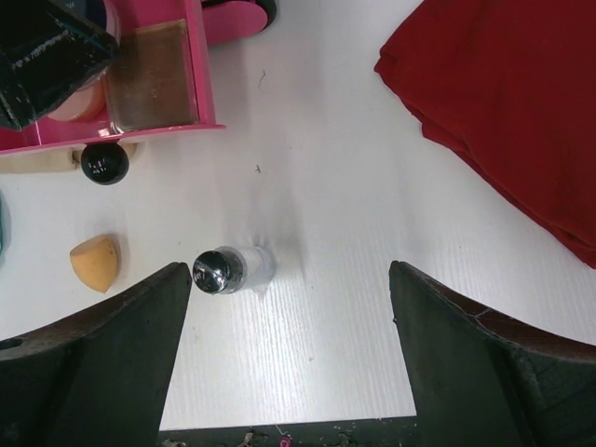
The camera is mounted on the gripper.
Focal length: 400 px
To approach the black knob at pixel <104, 157> from the side facing the bottle at pixel <233, 269>, do I come in from the left or right, in the camera view?
right
After mirroring the image horizontally, which of the two has the larger x coordinate, the black knob at pixel <104, 157> or the bottle at pixel <233, 269>?
the black knob
